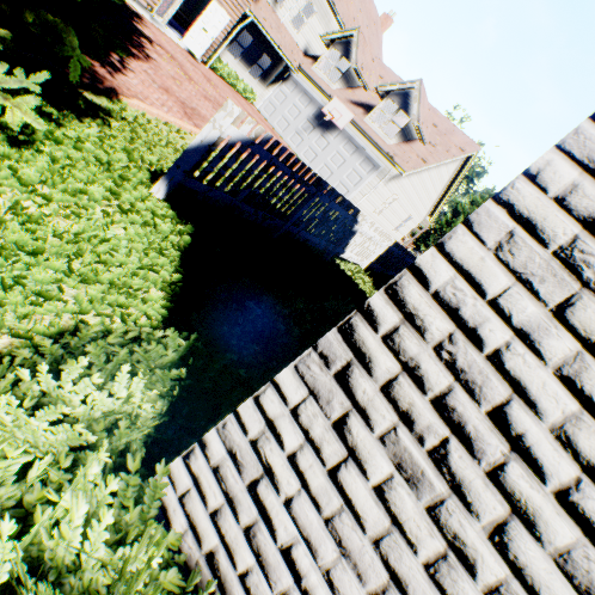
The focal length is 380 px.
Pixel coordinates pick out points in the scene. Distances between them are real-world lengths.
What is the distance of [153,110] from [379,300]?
28.0 ft

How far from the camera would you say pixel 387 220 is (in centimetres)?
2395

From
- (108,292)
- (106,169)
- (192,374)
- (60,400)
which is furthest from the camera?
(106,169)

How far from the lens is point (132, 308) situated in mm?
3072

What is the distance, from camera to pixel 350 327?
4.72 ft

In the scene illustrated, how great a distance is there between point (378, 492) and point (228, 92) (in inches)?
804

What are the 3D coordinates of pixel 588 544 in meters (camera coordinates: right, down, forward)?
(0.81, 0.68, 1.11)

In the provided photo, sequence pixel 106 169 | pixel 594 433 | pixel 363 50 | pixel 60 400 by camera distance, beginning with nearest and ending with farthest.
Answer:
pixel 594 433 → pixel 60 400 → pixel 106 169 → pixel 363 50

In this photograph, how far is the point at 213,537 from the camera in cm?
166

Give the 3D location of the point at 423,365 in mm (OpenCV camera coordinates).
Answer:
(429, 225, 1321)

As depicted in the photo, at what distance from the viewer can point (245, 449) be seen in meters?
1.61

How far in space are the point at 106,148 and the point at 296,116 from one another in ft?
63.2

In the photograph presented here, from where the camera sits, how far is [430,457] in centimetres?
130

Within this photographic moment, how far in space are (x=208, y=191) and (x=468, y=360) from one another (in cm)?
427

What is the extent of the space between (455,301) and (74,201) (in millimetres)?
3517

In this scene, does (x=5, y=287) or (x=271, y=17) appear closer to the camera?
(x=5, y=287)

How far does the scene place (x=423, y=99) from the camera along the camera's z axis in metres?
19.0

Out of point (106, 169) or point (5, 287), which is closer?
point (5, 287)

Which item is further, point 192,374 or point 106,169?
point 106,169

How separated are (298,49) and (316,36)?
143 centimetres

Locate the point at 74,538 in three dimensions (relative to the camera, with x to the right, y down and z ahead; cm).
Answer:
(-79, 85, 142)

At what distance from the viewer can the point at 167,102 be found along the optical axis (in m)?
9.33

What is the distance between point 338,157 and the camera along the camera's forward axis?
803 inches
